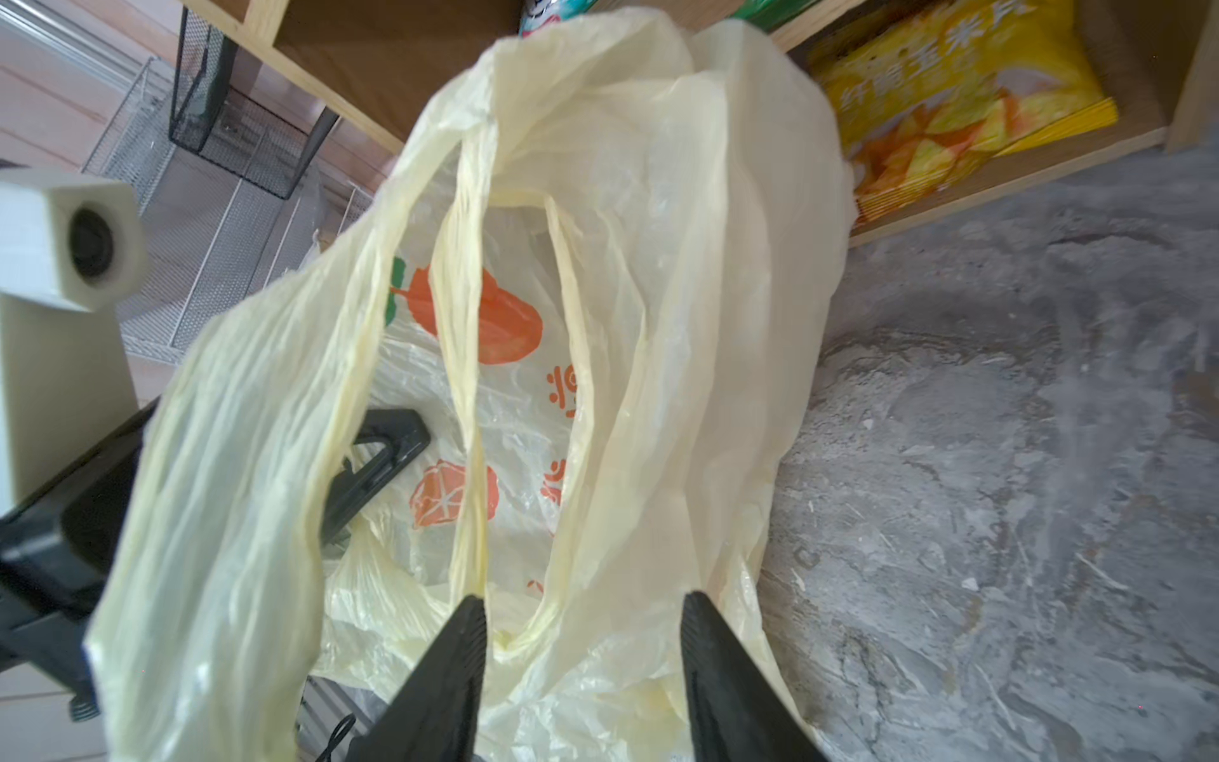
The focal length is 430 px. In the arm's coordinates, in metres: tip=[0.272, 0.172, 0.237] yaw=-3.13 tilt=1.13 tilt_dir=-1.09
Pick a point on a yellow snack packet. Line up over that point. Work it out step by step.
Yellow snack packet: at (956, 99)
Going straight down, the gripper lands at: (851, 608)
Gap right in the image: about 0.129 m
Gap up in the image: about 0.238 m
Image right, in the arm's axes = (cos(yaw), sin(yaw)) = (cos(-3.13), sin(-3.13)) = (-1.000, -0.012)
Image up, in the arm's axes = (-sin(yaw), cos(yaw)) = (0.012, -1.000)
Move = gap right * image right + gap up * image up = 0.129 * (-1.000, -0.012) + 0.238 * (0.012, -1.000) = (-0.126, -0.240) m
New position = tip + move = (0.272, 0.172) + (-0.126, -0.240) = (0.146, -0.068) m
Distance to move = sqrt((-0.126)^2 + (-0.240)^2) = 0.271 m
Lined up already (within 0.02 m)? 0.271 >= 0.02, so no
